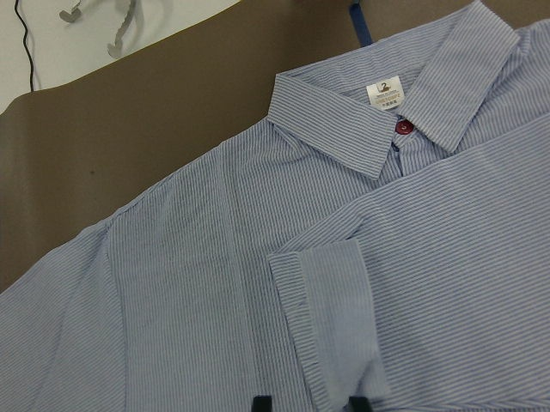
What is the distance between the camera and point (x=475, y=201), in m? About 0.268 meters.
How far is point (x=430, y=44) from where the picture was taken, in m? About 0.311 meters.
Range to point (x=90, y=132), in m? About 0.392 meters.
